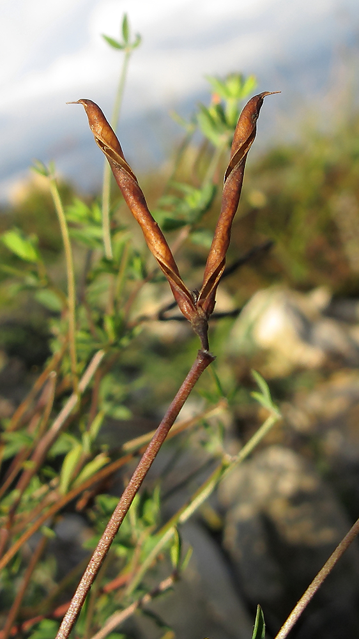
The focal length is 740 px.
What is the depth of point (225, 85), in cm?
14.6
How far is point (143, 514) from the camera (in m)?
0.132
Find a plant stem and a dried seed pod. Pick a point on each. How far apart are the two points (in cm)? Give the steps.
Plant stem: pixel (69, 278), depth ≈ 12.0 cm
Dried seed pod: pixel (229, 200), depth ≈ 8.1 cm
Offset in the image plane ≈ 2.4 cm
Depth offset = 12.0 - 8.1 = 3.9 cm
Straight-line distance = √(offset in the image plane² + depth offset²) = √(2.4² + 3.9²) = 4.6 cm
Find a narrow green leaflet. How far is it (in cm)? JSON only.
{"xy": [69, 468], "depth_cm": 13.4}
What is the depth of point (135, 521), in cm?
12.9
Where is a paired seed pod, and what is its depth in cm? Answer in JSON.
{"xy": [152, 229], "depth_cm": 8.1}
